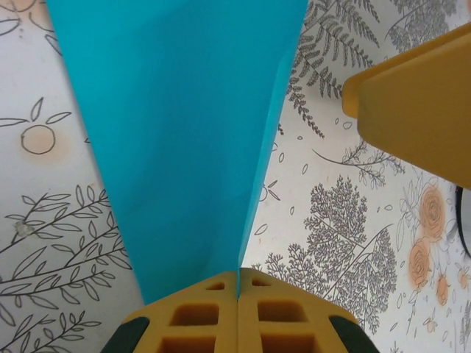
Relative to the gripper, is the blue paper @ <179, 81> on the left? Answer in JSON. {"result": true}
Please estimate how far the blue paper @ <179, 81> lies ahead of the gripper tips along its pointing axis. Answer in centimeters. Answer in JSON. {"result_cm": 3.4}
